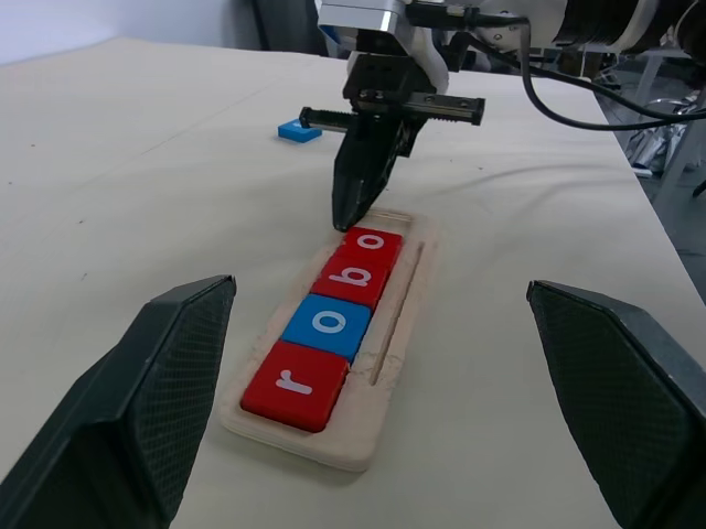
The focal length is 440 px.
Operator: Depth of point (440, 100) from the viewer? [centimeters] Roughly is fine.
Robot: approx. 24 cm
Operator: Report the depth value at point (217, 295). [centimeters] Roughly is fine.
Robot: approx. 9 cm
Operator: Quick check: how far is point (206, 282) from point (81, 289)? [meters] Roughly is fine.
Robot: approx. 0.17 m
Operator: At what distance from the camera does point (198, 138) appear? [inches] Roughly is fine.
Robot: approx. 16 in
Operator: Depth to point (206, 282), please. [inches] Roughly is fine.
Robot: approx. 4 in
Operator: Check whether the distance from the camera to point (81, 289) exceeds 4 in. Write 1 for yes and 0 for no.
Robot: 1
